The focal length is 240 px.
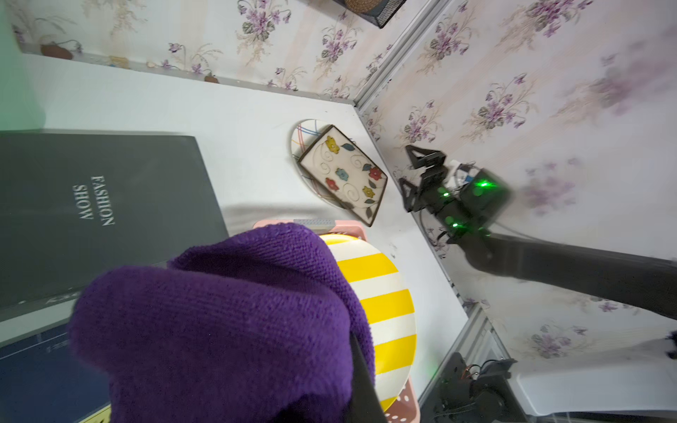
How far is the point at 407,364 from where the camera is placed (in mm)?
359

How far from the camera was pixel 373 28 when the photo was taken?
651 millimetres

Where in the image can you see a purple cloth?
(219, 321)

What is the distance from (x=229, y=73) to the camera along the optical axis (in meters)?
0.552

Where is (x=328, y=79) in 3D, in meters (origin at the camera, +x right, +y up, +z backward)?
(-0.020, 0.372, -0.729)

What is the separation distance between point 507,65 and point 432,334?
646 millimetres

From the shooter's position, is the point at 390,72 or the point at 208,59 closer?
the point at 208,59

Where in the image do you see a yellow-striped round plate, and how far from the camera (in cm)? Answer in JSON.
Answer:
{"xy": [381, 293], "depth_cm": 38.9}

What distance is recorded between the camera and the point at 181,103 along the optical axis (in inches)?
17.13

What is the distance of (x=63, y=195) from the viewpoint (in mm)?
255

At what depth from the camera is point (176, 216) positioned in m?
0.310

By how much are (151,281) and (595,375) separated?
0.491 m

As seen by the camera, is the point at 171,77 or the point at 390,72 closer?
the point at 171,77

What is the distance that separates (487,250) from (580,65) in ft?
1.530

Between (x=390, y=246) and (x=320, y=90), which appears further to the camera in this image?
(x=320, y=90)

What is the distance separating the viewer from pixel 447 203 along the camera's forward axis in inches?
18.35

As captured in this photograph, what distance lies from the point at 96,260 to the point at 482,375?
0.589 meters

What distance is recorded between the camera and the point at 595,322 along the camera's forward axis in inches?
22.22

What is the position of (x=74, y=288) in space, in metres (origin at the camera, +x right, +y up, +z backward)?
(-0.257, -0.074, -0.234)
